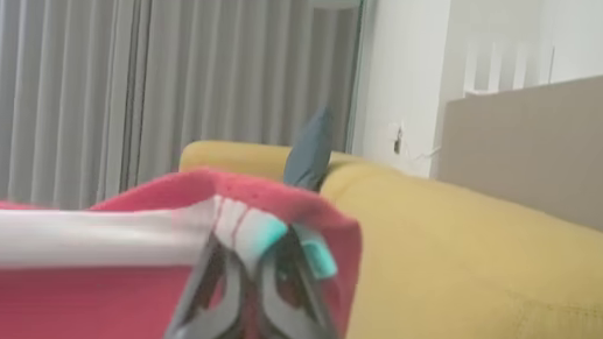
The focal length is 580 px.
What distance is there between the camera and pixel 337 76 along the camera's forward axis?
3.678m

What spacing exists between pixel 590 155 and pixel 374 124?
1897 mm

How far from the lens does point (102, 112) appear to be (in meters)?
3.604

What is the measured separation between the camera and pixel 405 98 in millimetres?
2227

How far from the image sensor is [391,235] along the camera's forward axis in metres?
0.854

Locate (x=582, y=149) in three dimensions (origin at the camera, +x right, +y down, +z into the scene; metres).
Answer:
(0.441, -0.030, 0.950)

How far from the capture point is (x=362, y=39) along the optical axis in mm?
3644

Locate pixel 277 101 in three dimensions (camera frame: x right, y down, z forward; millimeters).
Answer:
(-160, -427, 3672)

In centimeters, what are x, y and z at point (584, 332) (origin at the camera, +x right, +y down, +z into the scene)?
(20.9, 12.1, 43.9)

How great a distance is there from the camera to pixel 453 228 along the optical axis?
70.3 centimetres

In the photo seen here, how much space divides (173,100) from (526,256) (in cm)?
330.3

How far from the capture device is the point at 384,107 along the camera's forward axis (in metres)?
2.611

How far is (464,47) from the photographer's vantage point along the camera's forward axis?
1.739 metres

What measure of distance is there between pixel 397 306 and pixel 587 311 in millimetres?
252

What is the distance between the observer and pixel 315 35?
12.016 ft

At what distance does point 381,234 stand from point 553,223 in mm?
257
